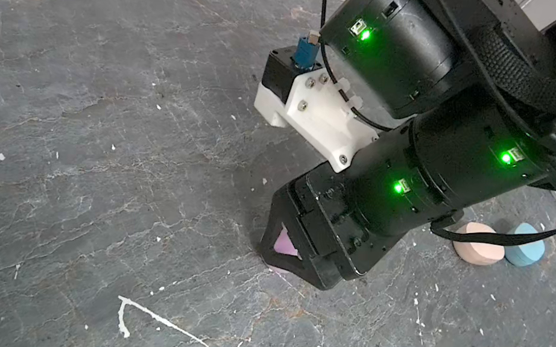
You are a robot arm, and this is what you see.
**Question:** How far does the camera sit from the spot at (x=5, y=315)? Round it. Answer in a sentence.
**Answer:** I'd say 0.24 meters.

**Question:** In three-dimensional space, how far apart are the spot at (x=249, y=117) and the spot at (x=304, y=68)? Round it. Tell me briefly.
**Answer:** roughly 0.15 meters

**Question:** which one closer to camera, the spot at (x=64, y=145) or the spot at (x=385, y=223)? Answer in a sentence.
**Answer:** I'd say the spot at (x=385, y=223).

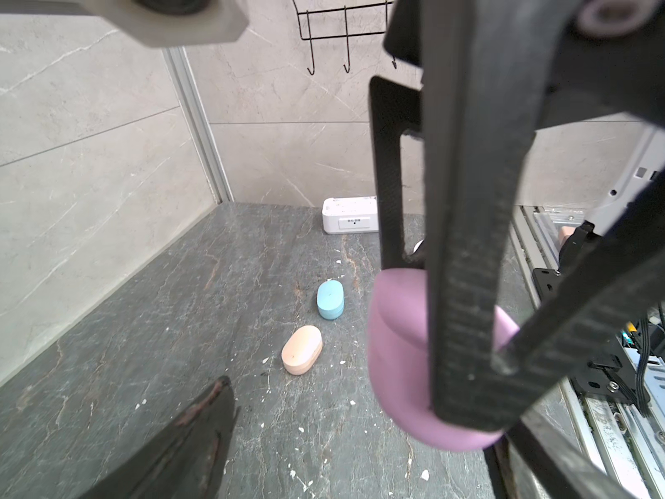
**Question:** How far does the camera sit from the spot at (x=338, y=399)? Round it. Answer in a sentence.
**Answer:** I'd say 0.34 meters.

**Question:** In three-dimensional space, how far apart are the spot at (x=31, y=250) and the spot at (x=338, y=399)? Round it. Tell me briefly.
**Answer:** roughly 0.50 meters

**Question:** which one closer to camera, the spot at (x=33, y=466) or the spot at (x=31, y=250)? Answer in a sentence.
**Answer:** I'd say the spot at (x=33, y=466).

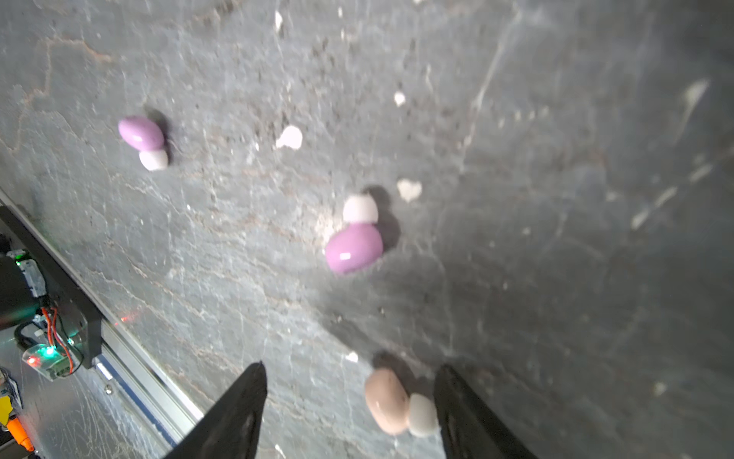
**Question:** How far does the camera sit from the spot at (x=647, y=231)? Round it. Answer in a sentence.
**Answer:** I'd say 0.06 meters.

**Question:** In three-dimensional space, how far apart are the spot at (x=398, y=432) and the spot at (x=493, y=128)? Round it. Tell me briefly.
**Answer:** roughly 0.11 meters

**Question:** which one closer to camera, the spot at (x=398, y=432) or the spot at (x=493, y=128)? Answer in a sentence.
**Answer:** I'd say the spot at (x=493, y=128).

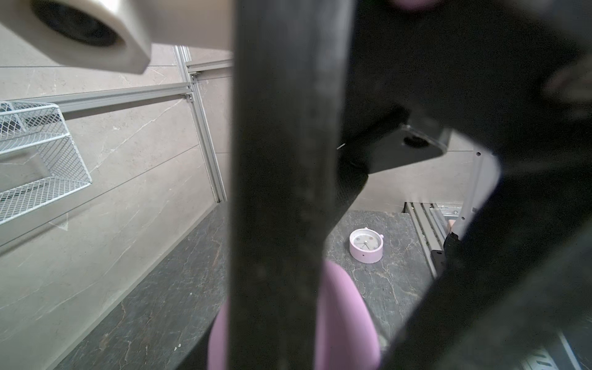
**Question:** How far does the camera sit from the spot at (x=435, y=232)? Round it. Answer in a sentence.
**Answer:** I'd say 0.59 meters.

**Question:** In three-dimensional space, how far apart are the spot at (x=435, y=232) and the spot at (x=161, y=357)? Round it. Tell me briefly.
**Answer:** roughly 0.70 meters

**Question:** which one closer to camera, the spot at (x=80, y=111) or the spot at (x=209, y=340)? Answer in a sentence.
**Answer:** I'd say the spot at (x=209, y=340).

